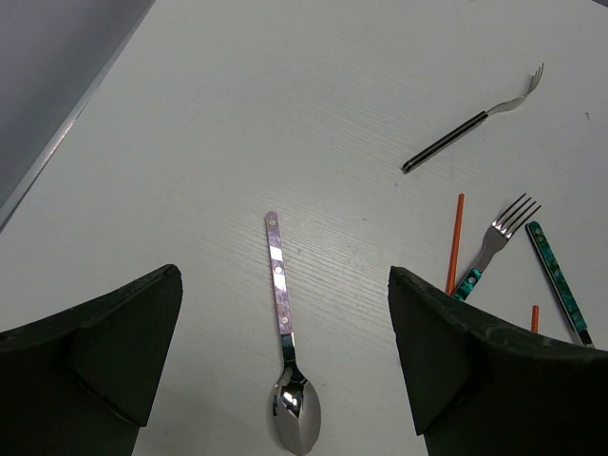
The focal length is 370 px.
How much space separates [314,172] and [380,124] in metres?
0.09

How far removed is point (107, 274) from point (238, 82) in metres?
0.23

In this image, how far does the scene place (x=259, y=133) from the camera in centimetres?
38.3

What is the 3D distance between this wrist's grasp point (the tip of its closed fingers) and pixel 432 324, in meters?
0.07

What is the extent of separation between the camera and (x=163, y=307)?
0.13 meters

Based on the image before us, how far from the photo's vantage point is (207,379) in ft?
1.07

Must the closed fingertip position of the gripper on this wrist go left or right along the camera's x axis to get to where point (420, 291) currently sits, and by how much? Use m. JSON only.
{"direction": "right", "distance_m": 0.042}

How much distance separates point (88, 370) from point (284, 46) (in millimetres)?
404

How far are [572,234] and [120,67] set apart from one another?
0.51m

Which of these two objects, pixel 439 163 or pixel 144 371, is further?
pixel 439 163

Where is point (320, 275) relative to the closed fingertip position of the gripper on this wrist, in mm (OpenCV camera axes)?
(28, 25, 207)

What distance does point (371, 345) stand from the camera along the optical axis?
1.137 ft

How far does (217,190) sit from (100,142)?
125mm

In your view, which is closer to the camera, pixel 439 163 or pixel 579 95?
pixel 439 163

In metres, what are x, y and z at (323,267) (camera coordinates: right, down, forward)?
(0.026, 0.034, 0.359)

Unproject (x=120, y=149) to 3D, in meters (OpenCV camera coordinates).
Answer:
(-0.174, -0.081, 0.365)

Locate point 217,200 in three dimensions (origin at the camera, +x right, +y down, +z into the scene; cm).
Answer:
(-7.7, -3.0, 36.3)

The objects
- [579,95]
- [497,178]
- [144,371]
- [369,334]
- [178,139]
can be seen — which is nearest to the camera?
[144,371]

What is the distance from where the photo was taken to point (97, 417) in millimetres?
89

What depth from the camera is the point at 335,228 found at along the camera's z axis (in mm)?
368

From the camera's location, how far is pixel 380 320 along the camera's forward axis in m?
0.35

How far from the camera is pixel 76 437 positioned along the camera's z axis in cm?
8.2

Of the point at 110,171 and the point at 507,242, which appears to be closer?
the point at 110,171

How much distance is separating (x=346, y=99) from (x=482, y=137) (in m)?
0.16

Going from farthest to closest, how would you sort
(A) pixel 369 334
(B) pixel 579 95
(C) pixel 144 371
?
(B) pixel 579 95, (A) pixel 369 334, (C) pixel 144 371

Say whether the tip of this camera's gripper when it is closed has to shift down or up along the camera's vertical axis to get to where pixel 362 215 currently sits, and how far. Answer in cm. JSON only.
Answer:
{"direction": "up", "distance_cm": 3.3}

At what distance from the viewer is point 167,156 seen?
14.49 inches
